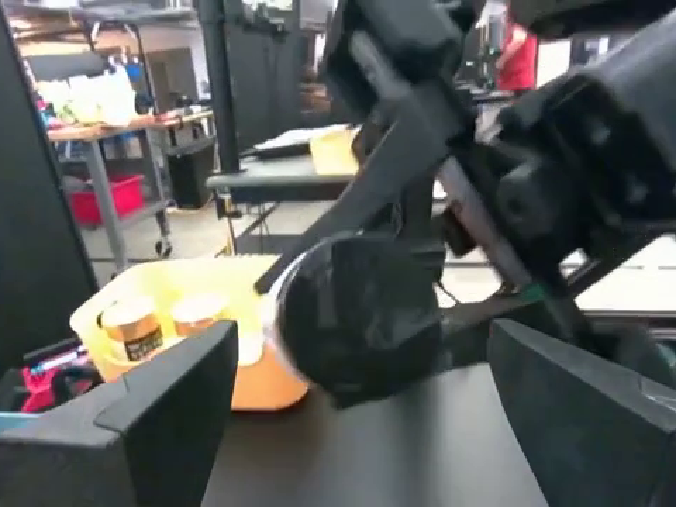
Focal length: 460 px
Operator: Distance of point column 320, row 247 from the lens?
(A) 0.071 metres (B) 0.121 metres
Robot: B
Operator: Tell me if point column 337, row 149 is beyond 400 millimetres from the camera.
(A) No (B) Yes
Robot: B
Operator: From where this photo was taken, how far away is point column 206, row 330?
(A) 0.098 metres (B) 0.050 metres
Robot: A
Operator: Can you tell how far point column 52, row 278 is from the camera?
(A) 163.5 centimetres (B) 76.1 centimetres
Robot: A
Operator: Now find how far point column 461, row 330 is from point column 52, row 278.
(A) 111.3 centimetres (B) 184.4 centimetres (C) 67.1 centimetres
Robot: B
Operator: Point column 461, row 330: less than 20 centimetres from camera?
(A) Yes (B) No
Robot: A
